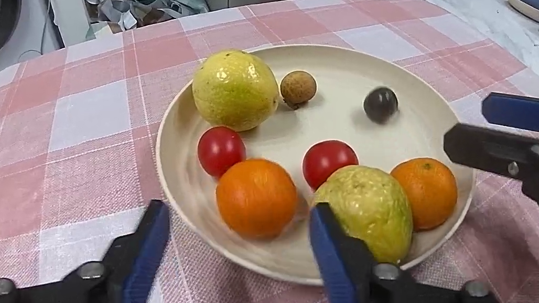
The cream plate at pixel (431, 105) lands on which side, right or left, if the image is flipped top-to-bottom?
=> right
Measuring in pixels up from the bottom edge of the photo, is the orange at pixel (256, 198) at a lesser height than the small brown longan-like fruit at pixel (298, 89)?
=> yes
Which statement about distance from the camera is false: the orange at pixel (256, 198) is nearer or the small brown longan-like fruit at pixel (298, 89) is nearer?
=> the small brown longan-like fruit is nearer
